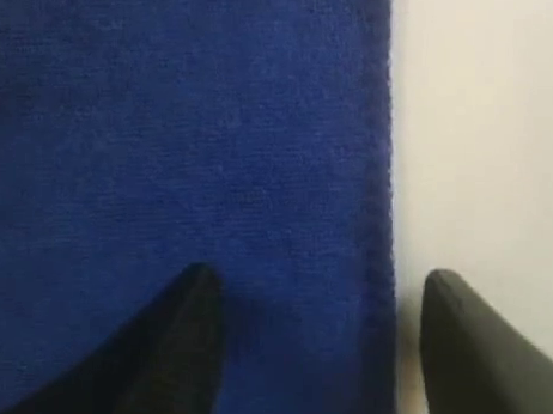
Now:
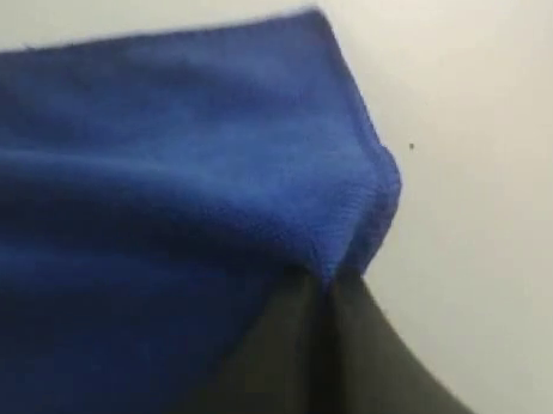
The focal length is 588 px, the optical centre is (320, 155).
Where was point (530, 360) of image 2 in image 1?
out of view
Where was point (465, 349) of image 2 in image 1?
out of view
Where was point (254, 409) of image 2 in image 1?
on the gripper
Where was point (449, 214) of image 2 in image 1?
out of view
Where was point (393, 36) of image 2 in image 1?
out of view
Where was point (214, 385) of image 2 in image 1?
on the gripper
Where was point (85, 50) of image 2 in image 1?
out of view
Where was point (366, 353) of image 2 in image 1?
on the gripper
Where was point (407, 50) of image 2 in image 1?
out of view
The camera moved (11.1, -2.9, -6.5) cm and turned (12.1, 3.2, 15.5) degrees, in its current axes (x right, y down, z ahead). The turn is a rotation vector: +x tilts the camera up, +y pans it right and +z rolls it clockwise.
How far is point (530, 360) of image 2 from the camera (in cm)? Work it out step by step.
In image 1: out of view, so can't triangulate
Estimated depth ≈ 19.1 cm
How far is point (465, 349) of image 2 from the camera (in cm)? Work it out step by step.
In image 1: out of view, so can't triangulate
Estimated depth ≈ 19.1 cm
